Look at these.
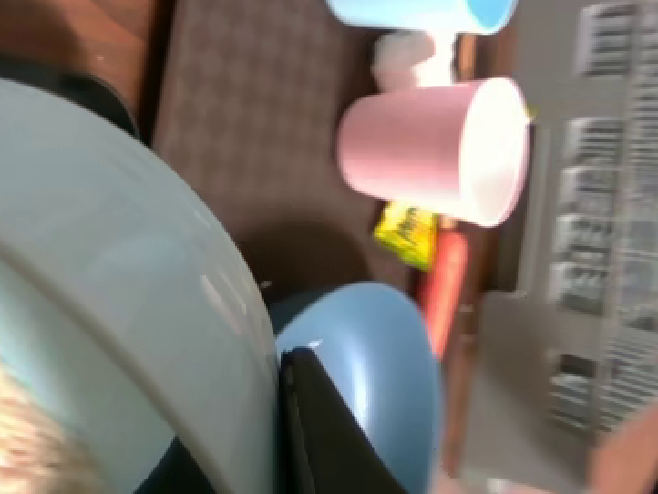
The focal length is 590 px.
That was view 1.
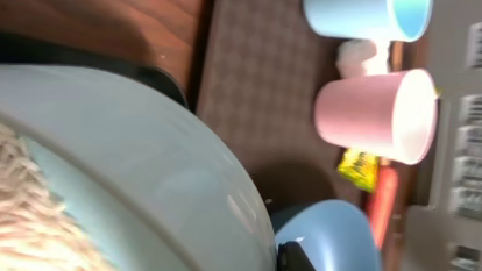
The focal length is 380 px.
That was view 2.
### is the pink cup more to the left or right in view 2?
right

